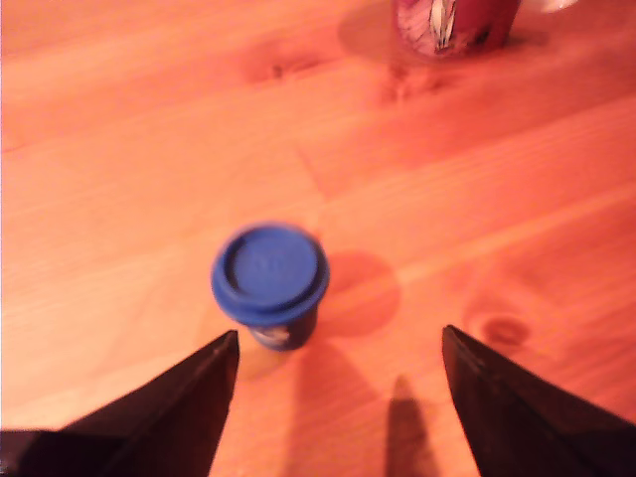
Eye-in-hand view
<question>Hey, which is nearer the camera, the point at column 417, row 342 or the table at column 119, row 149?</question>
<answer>point at column 417, row 342</answer>
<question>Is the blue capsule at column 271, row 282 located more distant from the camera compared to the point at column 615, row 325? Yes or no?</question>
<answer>No</answer>
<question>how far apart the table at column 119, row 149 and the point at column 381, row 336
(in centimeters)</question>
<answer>16.1</answer>
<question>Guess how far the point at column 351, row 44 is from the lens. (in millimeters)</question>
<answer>272</answer>
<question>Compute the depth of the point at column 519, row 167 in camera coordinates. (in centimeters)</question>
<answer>20.8</answer>
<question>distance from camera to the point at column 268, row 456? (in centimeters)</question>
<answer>14.2</answer>
